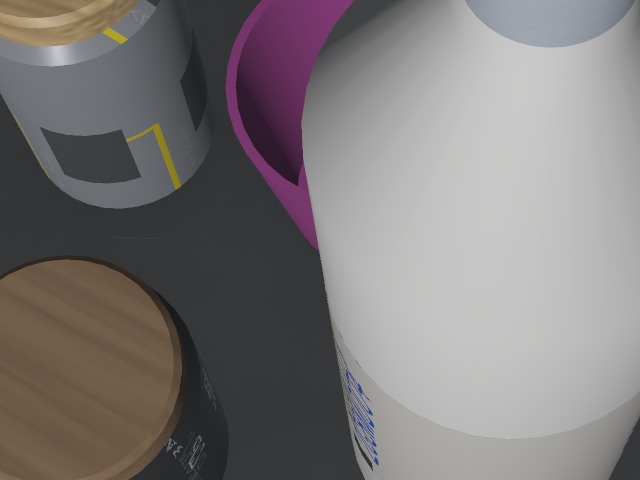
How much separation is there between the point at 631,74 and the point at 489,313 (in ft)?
0.181

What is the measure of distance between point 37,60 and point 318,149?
0.560 feet

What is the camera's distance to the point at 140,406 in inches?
17.61

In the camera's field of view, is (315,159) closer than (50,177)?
Yes

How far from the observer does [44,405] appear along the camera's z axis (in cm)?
44.9

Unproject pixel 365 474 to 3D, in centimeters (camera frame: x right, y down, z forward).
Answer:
(1.4, 7.4, 52.3)

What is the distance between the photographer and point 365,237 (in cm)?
30.9

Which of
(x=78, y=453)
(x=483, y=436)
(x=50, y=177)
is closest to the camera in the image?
(x=483, y=436)

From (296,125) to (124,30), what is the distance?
10.3 cm

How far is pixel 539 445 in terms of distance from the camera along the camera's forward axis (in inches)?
15.25

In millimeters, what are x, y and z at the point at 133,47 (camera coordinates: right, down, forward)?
(-53, -55, 473)

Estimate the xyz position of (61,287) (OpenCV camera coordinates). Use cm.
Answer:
(-7.2, 1.3, 46.1)

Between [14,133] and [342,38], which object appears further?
[14,133]

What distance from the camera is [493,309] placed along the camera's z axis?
304 mm

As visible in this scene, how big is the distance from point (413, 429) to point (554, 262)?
114 mm

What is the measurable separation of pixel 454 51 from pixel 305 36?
25.5 cm

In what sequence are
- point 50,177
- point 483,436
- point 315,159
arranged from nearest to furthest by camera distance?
point 315,159
point 483,436
point 50,177

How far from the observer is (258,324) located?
55.6 cm

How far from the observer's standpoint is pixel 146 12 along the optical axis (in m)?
0.468

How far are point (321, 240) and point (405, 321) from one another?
3.0 cm

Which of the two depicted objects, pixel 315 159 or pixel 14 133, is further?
pixel 14 133

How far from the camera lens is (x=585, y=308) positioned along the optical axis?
303mm

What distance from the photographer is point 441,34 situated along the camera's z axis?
0.276 meters
